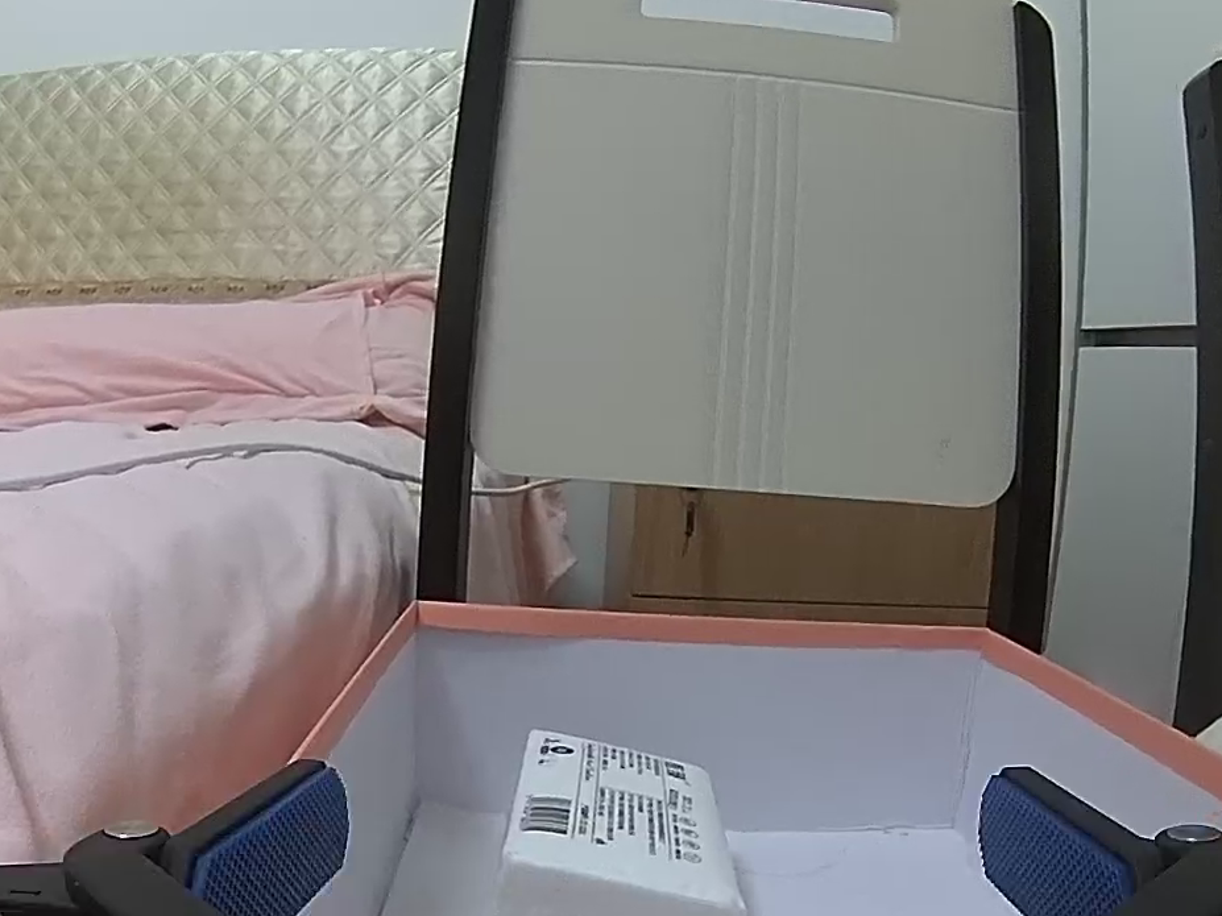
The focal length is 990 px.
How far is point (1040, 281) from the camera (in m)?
0.51
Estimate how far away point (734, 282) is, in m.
0.51
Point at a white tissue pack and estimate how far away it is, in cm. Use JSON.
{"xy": [614, 881], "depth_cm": 32.3}
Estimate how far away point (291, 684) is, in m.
0.34
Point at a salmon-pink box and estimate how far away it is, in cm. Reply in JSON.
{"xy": [849, 749], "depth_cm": 50.3}
